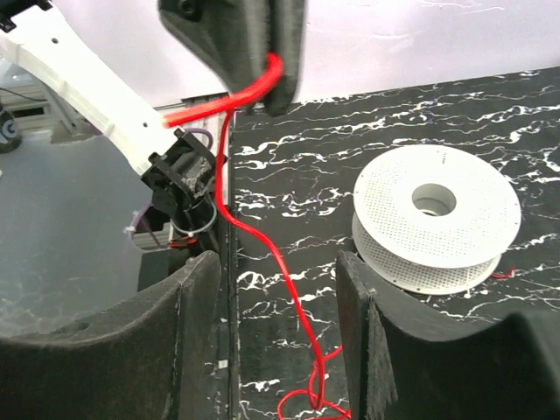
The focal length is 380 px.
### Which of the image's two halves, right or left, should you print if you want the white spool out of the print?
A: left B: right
A

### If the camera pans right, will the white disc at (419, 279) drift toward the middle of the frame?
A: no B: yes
B

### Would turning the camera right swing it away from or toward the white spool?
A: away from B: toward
B

